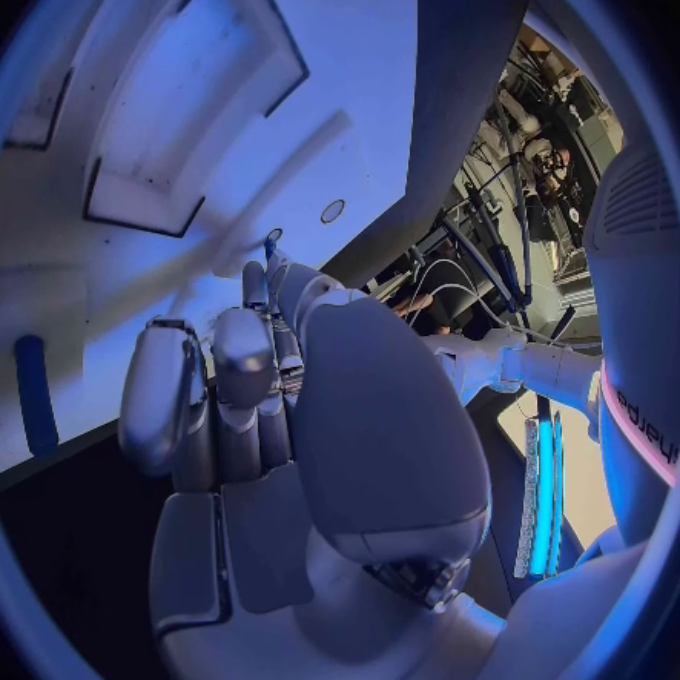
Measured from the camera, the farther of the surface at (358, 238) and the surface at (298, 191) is the surface at (358, 238).
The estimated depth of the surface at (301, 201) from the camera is 11.9 cm.
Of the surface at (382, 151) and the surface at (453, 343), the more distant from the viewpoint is the surface at (453, 343).
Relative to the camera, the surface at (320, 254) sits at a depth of 21.4 cm.
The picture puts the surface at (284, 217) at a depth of 12.2 cm.
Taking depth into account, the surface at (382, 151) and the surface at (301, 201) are 7.4 cm apart.
